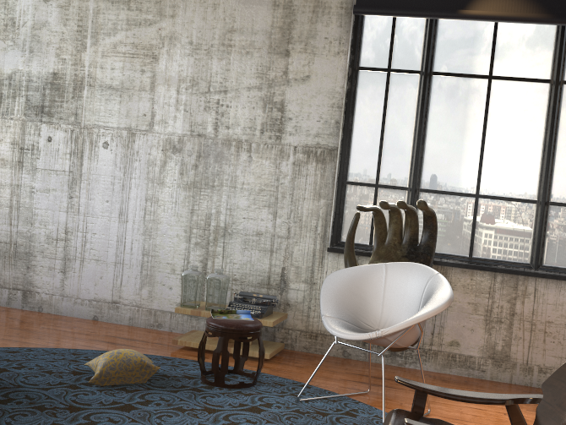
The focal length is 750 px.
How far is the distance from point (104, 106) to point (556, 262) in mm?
4414

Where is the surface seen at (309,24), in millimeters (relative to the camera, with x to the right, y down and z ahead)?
(241, -1688, 6741)

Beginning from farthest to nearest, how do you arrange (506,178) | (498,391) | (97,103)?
(97,103) → (506,178) → (498,391)

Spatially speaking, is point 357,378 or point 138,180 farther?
point 138,180

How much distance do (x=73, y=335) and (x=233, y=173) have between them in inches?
79.1

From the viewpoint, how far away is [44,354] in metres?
5.90

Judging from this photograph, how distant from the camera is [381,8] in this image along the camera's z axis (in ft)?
21.1

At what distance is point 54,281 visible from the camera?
746 centimetres

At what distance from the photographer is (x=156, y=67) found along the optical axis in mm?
7140

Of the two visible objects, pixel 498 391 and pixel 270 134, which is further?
pixel 270 134

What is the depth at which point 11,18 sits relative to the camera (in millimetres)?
7542

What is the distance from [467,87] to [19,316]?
4.66m

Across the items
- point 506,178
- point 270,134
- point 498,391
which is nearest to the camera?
point 498,391

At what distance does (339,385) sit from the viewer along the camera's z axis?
5.76 meters

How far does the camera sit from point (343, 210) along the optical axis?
6.79 m

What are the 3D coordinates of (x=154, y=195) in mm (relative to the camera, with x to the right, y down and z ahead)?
(-1216, -160, 7166)

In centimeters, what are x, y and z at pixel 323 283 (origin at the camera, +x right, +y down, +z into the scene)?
(30, 52, 545)

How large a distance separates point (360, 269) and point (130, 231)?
2660 millimetres

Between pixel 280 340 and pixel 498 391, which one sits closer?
pixel 498 391

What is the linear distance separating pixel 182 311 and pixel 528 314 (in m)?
2.94

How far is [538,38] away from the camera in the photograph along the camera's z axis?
6314 millimetres

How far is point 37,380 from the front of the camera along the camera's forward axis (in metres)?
5.20

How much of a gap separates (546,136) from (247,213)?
273cm
